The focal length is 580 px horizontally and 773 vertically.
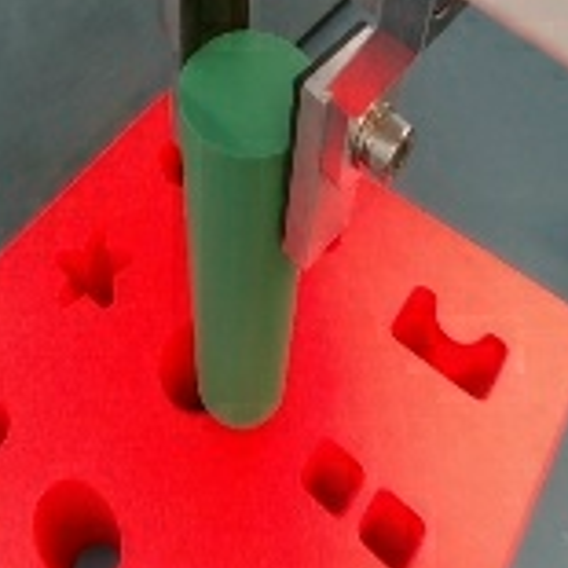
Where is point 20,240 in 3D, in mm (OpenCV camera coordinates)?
(-127, -16, 264)

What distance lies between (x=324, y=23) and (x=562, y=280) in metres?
0.219

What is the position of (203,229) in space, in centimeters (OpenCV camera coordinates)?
(-2.0, -1.0, 14.0)

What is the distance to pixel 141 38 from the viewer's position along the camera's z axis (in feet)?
1.128

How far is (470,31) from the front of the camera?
1.449 ft

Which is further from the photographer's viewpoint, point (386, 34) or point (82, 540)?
point (82, 540)

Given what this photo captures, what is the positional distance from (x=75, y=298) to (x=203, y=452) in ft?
0.328

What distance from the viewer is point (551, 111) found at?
0.398 m

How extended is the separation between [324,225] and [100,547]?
0.557 feet

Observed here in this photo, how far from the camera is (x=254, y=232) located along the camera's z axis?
136 mm

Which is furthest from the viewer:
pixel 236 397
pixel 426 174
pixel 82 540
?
pixel 426 174

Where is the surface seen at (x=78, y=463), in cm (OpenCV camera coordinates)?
(-7.8, 5.2, 21.2)

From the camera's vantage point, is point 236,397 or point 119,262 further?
point 119,262

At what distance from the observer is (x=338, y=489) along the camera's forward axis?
0.753 ft

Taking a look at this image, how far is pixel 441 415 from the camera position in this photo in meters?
0.228

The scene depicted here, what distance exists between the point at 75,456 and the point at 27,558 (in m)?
0.032

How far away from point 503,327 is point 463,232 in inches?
4.05

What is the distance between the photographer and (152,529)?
20.1cm

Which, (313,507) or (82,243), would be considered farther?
(82,243)

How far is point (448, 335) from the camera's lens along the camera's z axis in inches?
9.68

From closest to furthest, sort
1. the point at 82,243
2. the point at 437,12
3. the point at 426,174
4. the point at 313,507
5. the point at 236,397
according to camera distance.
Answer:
the point at 437,12 < the point at 236,397 < the point at 313,507 < the point at 82,243 < the point at 426,174

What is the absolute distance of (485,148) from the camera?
0.379 metres

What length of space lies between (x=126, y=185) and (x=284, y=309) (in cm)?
15.1
